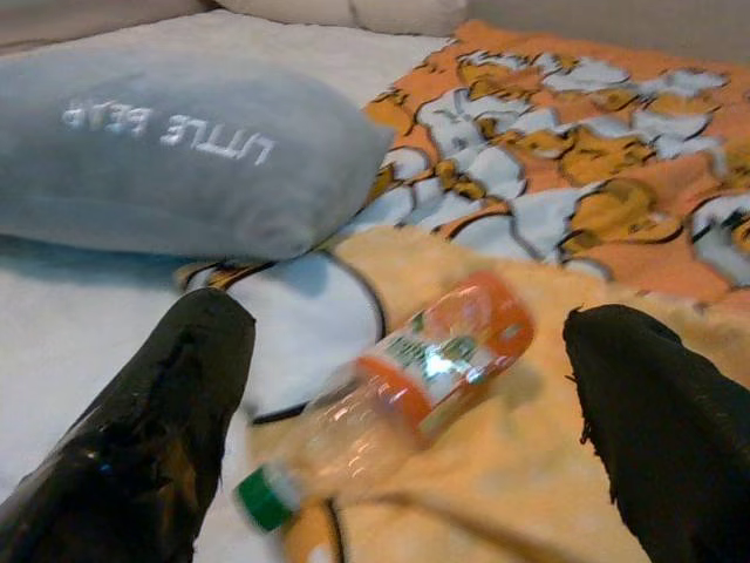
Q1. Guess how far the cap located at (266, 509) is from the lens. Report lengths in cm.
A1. Its depth is about 23.1 centimeters.

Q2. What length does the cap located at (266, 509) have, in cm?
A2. I'd guess 2.9 centimeters.

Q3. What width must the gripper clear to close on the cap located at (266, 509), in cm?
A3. Approximately 1.6 centimeters.

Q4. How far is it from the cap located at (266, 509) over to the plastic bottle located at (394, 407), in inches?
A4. That's roughly 3.1 inches.

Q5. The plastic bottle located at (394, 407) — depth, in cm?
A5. 23.8 centimeters or so.

